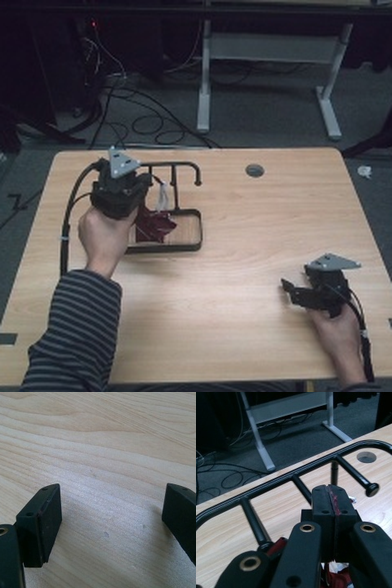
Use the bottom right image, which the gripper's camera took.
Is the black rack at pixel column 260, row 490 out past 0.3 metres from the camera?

nope

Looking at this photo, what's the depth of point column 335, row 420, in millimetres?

Point column 335, row 420 sits about 1836 millimetres away.

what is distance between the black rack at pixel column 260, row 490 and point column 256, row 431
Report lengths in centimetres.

Close to 152.6 centimetres.

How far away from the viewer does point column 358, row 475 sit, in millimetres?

Roughly 139 millimetres from the viewpoint.

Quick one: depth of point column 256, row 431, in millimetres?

Point column 256, row 431 sits about 1556 millimetres away.

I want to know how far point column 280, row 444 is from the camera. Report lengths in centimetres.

169.1 centimetres, roughly.

